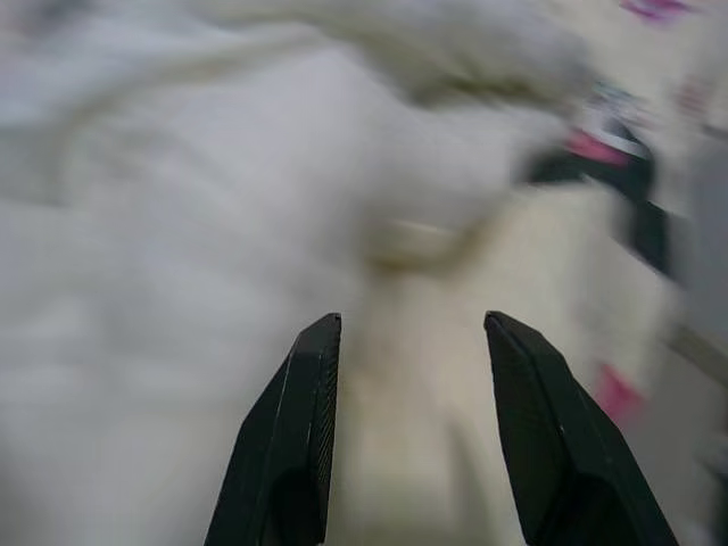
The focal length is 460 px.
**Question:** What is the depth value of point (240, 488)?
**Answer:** 65 mm

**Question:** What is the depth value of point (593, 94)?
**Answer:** 337 mm

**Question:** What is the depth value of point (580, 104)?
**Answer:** 326 mm

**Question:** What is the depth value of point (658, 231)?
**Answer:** 302 mm

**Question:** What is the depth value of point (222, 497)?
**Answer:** 64 mm

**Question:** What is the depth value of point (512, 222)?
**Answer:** 243 mm

